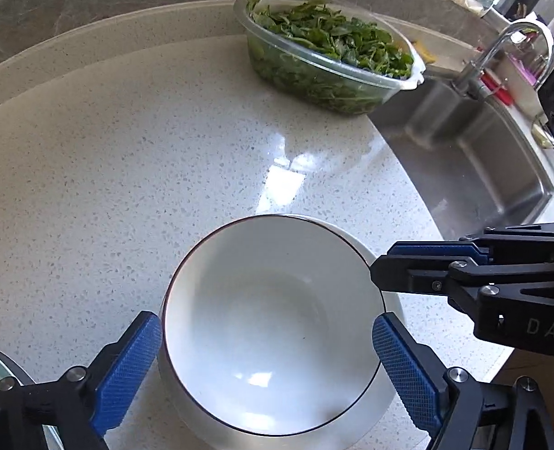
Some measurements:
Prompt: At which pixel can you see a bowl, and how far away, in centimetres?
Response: (270, 333), 16.7 centimeters

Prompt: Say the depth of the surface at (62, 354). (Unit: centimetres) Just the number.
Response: 14.4

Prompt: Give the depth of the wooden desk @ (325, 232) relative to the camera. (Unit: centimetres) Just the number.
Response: Wooden desk not found

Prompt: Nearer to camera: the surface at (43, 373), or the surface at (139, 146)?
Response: surface at (43, 373)

